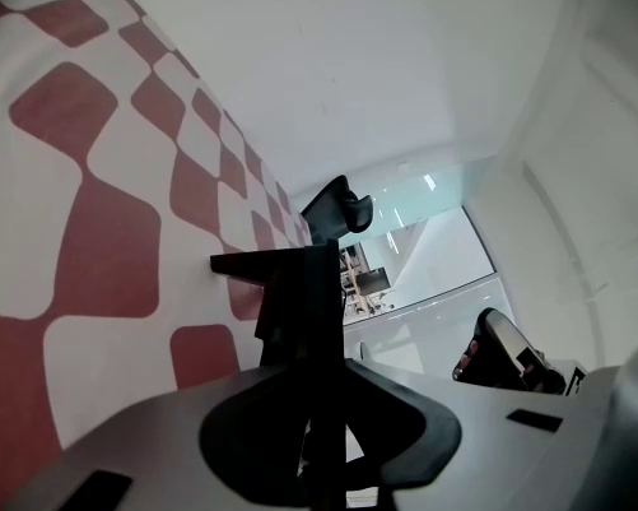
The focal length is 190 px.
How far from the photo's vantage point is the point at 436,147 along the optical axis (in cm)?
117.4

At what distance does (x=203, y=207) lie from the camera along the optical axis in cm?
17.8

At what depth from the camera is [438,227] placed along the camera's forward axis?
2261 millimetres

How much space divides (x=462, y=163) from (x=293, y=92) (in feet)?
4.907

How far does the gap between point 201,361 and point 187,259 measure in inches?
3.15

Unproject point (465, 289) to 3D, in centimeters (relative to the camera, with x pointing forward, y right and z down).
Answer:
(176.7, 159.9, 36.0)

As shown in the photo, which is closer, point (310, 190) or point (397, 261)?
point (310, 190)

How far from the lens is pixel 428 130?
1.034m

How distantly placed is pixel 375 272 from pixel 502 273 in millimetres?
1678

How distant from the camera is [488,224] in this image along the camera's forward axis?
69.77 inches

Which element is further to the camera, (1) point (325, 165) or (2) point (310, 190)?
(2) point (310, 190)

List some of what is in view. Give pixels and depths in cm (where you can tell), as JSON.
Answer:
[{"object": "checked cloth", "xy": [84, 244]}, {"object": "telephone handset", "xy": [333, 208], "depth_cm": 104.8}]

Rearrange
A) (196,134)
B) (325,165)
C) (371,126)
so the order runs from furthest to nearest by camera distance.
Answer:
(325,165) → (371,126) → (196,134)

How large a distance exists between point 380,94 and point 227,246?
1.085 metres

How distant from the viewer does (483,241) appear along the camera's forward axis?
1776 millimetres

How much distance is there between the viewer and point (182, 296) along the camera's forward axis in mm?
123

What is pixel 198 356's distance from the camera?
115 mm

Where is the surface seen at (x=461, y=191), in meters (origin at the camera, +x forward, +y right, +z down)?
(1.738, 1.523, -0.708)
